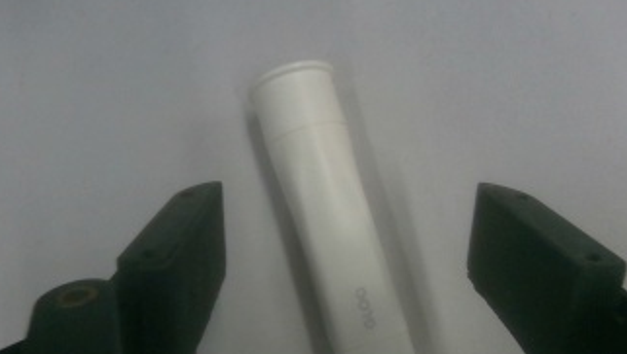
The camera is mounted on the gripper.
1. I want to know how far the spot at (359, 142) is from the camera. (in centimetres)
14.1
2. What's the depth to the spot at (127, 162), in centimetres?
13.7
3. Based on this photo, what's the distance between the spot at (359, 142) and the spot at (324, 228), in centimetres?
4.0
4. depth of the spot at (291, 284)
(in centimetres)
12.9
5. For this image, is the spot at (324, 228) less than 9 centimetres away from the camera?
Nope.
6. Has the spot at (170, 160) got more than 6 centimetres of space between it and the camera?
Yep.
